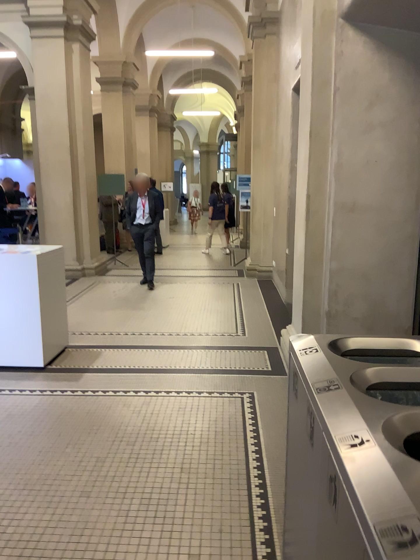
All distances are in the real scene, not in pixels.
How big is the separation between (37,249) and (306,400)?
3250mm

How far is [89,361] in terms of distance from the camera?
4.19m

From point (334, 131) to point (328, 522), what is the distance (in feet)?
10.1

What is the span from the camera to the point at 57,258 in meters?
4.20

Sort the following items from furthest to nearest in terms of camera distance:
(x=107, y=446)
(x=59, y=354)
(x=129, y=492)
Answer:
1. (x=59, y=354)
2. (x=107, y=446)
3. (x=129, y=492)

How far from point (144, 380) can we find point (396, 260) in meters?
2.18

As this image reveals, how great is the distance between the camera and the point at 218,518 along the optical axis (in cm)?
215

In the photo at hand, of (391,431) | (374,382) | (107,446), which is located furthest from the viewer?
(107,446)

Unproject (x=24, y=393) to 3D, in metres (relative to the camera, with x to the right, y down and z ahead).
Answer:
(-1.40, 0.91, 3.51)

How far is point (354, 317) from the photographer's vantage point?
3691 mm

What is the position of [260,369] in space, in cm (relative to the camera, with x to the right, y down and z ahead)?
(44, 82, 399)

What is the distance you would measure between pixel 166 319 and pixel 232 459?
2.45 metres

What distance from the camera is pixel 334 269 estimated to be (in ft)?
12.1

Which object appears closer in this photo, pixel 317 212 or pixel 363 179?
pixel 363 179

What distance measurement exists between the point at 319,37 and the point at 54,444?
3.39 meters

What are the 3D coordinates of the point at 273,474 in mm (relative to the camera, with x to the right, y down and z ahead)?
(319, 996, 2305)

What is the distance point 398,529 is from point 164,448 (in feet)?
7.23

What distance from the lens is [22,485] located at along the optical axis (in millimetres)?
2408

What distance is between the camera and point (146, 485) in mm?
2408

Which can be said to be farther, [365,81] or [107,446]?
[365,81]

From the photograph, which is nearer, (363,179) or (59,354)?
(363,179)

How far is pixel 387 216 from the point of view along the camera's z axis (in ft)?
11.4

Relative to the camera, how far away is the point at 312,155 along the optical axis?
365 centimetres
